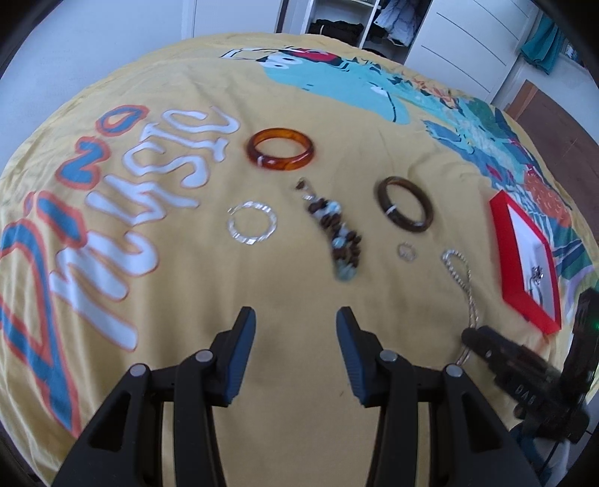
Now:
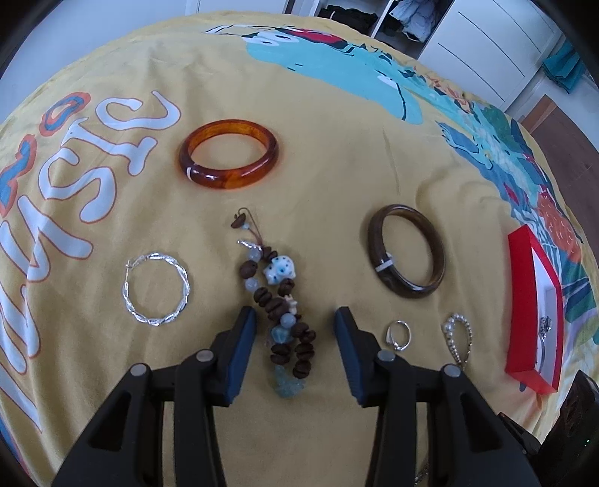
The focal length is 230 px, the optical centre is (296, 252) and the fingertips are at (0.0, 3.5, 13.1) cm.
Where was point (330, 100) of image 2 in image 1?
[339, 112]
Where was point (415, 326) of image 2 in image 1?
[418, 249]
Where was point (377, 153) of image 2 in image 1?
[377, 146]
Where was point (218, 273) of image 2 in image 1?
[291, 213]
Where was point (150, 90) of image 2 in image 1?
[208, 106]
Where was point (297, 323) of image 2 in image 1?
[349, 232]
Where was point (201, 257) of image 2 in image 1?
[279, 204]
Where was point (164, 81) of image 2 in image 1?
[214, 99]
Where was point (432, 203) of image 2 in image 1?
[419, 177]
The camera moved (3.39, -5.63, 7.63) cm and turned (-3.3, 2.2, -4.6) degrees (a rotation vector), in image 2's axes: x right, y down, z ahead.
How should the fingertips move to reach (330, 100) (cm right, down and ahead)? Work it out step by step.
Match in image 1: (339, 112)
Lens distortion: too large to triangulate
Depth by eye ≈ 21.5 cm
Right of the camera ≈ 3.8 cm
Down from the camera ≈ -17.1 cm
From the fingertips = (right, down, depth) - fingertips = (3.8, -17.1, 21.5) - (0.0, 3.5, 13.1) = (3.8, -20.6, 8.4) cm
Between the fingers? no
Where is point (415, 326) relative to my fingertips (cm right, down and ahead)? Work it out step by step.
Match in image 1: (418, 249)
Lens distortion: too large to triangulate
Depth by eye ≈ 13.4 cm
Right of the camera ≈ 8.0 cm
Down from the camera ≈ 4.9 cm
From the fingertips = (right, down, depth) - fingertips = (8.0, 4.9, 13.4) - (0.0, 3.5, 13.1) = (8.0, 1.4, 0.3) cm
Between the fingers? no
